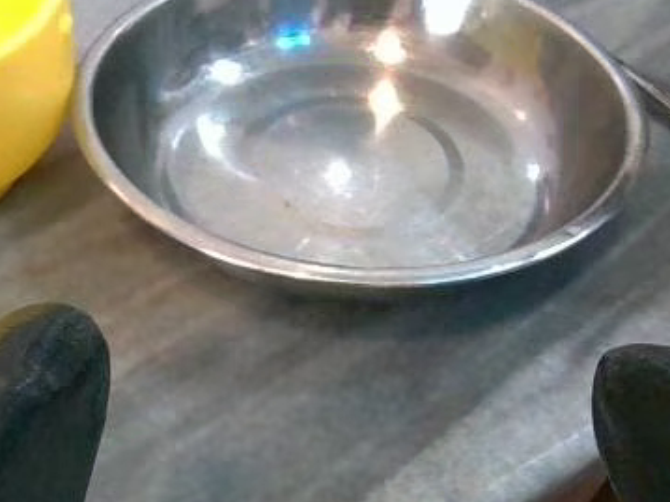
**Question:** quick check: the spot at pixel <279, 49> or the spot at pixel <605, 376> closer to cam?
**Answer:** spot at pixel <605, 376>

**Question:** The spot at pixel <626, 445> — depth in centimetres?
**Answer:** 9.4

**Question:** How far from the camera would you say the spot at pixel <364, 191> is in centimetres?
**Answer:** 23.9

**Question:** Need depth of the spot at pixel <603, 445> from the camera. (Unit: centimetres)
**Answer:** 10.0

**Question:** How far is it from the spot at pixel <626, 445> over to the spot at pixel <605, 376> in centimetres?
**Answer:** 1.0

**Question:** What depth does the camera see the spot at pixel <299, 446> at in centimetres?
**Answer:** 17.6

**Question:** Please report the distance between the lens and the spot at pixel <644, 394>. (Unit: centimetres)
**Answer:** 9.2

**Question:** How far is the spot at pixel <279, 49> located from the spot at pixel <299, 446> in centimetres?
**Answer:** 15.1

